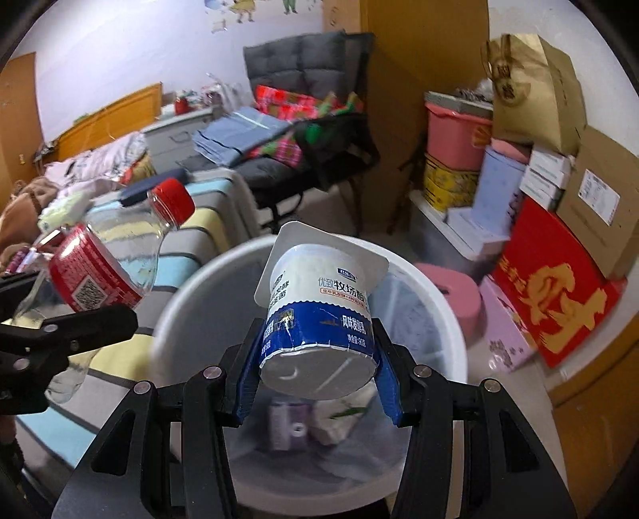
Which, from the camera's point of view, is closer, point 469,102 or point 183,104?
point 469,102

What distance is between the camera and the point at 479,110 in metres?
0.513

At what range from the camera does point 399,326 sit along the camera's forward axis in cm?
23.5

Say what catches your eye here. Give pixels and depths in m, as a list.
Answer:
- pink stool (459,296): 0.614 m
- open white trash bin (180,304): 0.187 m

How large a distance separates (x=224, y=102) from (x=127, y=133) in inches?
28.92

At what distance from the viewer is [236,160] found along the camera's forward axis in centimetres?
55.9

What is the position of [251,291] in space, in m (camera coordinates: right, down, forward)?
(-0.063, 0.027, 0.243)

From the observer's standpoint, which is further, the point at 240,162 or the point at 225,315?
the point at 240,162

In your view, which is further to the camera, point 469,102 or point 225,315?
point 469,102

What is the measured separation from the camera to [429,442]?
1.75 inches

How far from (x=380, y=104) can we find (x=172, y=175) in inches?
27.63

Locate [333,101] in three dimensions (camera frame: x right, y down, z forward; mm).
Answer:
(55, -438, 554)

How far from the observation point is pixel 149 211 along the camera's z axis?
0.343 ft

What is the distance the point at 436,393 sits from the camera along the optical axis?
0.202 ft

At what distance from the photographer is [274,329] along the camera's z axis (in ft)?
0.284

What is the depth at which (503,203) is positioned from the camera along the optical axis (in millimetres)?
561

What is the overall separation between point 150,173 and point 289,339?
1.357 meters

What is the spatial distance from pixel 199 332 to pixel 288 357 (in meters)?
0.154
